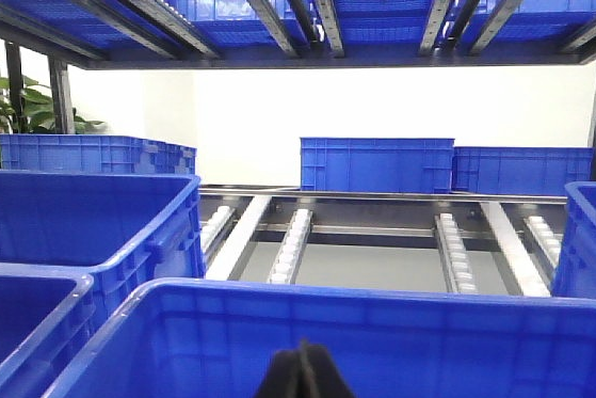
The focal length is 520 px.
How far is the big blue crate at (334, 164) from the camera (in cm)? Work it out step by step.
Physical span: about 42.3 cm
Edge pixels: (302, 164), (451, 166)
Span in the image = sqrt((451 - 302)^2 + (166 - 164)^2) = 149 px
Depth = focal length * physical span / span in the image = 520 * 42.3 / 149 = 147.6 cm
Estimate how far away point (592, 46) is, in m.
1.810
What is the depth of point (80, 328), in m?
0.487
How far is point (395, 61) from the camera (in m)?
2.047
